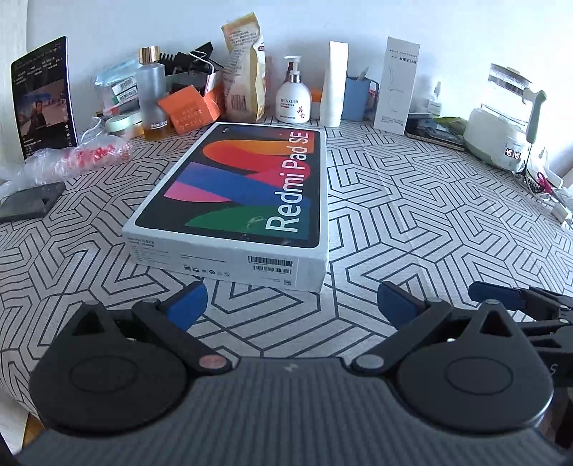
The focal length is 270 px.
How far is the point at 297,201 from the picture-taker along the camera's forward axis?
24.0 cm

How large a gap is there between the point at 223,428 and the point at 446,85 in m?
0.770

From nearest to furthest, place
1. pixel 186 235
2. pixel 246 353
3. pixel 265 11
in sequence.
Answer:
pixel 246 353 → pixel 186 235 → pixel 265 11

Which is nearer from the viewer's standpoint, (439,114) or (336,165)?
(336,165)

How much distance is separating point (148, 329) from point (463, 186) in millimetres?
467

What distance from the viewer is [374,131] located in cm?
53.9

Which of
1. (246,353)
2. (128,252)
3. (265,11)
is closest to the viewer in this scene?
(246,353)

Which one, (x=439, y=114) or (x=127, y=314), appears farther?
(x=439, y=114)

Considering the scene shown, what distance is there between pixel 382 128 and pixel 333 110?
123 mm

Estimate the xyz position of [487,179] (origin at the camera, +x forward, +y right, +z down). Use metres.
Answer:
(0.419, 0.391, -0.083)

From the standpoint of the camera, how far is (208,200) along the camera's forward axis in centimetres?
23.5

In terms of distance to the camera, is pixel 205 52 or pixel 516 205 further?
pixel 205 52

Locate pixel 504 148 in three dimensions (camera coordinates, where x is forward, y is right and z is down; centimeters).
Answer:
(42.1, 46.2, -15.8)

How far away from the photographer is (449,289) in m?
0.217

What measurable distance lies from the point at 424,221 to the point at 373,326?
16.9cm

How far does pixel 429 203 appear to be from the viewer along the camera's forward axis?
0.330 m

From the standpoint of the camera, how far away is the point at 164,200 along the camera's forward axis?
0.760 ft

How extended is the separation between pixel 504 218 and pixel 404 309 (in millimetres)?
353

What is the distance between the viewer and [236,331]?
181 mm

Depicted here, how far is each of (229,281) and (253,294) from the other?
2.4 centimetres

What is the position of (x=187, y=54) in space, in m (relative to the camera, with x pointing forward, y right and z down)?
(0.523, -0.249, -0.404)

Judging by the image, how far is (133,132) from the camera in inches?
17.89

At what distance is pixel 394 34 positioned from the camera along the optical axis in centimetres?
49.1
